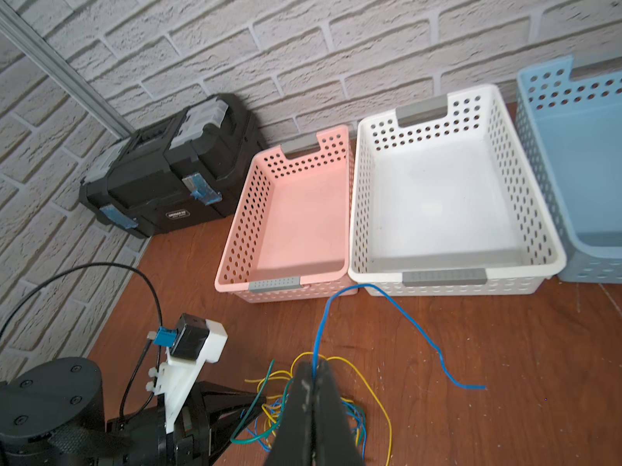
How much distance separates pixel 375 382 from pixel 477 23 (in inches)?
20.59

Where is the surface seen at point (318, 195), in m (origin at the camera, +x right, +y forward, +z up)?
(0.015, 0.522, 0.071)

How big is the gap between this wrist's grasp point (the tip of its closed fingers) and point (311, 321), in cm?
30.2

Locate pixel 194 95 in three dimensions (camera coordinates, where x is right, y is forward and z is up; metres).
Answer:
(-0.273, 0.620, 0.303)

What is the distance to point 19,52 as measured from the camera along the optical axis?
1.844ft

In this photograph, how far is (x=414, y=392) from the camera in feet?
0.979

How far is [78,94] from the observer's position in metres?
0.642

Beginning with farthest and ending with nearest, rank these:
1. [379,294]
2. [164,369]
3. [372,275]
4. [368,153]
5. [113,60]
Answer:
1. [113,60]
2. [368,153]
3. [379,294]
4. [372,275]
5. [164,369]

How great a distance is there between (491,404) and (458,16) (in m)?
0.506

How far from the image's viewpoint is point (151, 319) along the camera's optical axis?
1.738ft

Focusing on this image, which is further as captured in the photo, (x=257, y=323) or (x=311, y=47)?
(x=311, y=47)

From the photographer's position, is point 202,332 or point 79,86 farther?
point 79,86

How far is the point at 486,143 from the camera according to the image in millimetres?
424

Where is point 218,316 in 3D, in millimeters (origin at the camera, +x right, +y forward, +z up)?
(-161, 463, -136)

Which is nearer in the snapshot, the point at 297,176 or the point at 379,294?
the point at 379,294

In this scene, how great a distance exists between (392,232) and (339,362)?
0.195 m

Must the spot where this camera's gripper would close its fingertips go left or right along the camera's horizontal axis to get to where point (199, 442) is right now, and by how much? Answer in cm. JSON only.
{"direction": "left", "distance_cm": 10.9}

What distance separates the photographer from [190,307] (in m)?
0.500

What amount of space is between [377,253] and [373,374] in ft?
0.514

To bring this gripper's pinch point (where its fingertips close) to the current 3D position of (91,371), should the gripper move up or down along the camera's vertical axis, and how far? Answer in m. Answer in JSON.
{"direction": "down", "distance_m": 0.051}

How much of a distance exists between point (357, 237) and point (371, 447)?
305 mm

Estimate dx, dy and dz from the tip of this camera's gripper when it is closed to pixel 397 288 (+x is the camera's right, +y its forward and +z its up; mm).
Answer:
(108, 237, -17)

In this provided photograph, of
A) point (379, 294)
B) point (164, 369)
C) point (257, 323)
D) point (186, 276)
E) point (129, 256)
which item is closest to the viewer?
point (164, 369)

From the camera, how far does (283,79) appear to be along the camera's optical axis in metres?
0.542

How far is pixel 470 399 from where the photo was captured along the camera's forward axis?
27.7cm

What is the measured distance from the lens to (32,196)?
1.842 ft

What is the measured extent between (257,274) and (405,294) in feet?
0.831
